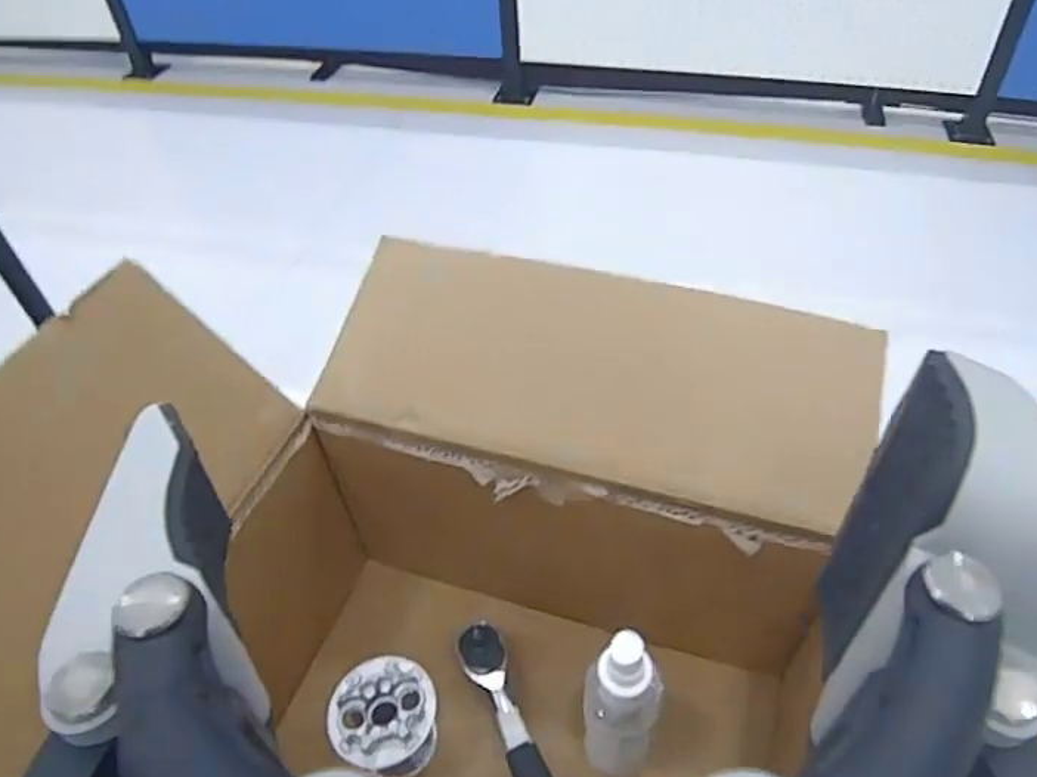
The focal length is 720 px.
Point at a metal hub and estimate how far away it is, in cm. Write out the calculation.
Location: (377, 715)
Endpoints: (327, 717), (436, 717)
Span in the image = 436 − 327 = 109 px
True span ≈ 5.8 cm
Distance = focal length × true span / span in the image = 720 × 5.8 / 109 = 38.3 cm
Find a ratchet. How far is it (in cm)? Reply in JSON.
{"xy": [510, 715], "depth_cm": 40.7}
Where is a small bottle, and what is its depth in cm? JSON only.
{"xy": [624, 702], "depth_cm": 34.0}
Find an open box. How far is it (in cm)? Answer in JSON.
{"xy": [599, 570], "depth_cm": 41.1}
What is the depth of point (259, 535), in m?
0.377
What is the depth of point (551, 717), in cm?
43.3
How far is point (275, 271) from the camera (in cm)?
167.5
